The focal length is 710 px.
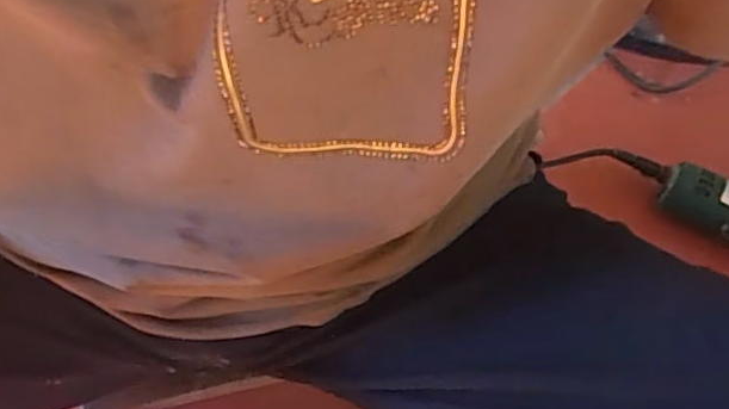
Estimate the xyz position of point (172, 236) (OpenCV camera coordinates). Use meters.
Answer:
(-0.079, 0.014, 0.292)

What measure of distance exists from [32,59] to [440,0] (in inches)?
5.07

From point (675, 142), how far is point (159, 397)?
65.4 centimetres

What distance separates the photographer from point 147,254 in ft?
0.982

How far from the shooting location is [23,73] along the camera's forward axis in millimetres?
236

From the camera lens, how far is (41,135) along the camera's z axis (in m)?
0.257

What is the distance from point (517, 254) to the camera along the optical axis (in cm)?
39.8

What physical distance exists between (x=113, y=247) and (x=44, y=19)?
11.3 cm

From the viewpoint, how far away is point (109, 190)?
27.7 centimetres

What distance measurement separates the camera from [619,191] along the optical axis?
72.3cm

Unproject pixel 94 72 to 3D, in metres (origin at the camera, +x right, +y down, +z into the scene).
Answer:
(-0.088, -0.042, 0.240)

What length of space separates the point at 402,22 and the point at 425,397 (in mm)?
206

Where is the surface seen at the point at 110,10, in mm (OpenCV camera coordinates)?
(-75, -56, 218)

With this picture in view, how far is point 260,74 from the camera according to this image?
22.3 centimetres

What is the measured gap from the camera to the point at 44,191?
27.7 cm

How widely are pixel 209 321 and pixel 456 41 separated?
0.212 m

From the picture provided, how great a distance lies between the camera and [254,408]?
2.038ft

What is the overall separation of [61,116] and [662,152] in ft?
2.505
